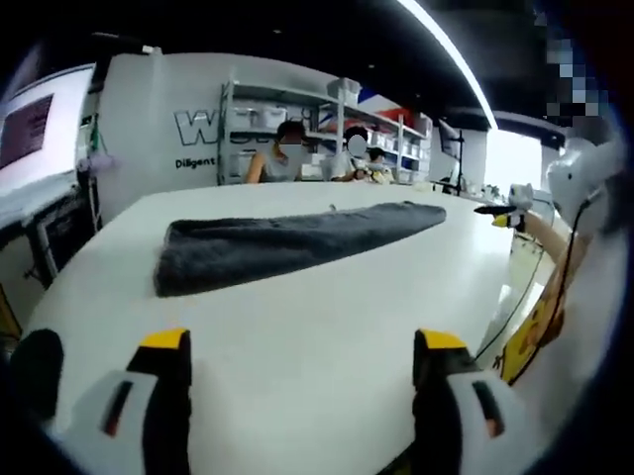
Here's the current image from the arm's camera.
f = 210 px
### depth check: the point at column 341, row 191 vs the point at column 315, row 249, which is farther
The point at column 341, row 191, it's more distant.

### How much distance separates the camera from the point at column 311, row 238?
I'd estimate 0.29 metres.

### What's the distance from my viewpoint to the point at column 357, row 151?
Its depth is about 2.08 metres.

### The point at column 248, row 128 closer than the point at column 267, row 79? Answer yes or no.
yes

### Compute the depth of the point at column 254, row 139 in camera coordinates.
2.76 metres or so.

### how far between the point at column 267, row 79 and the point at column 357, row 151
About 2.04 metres, straight-line.

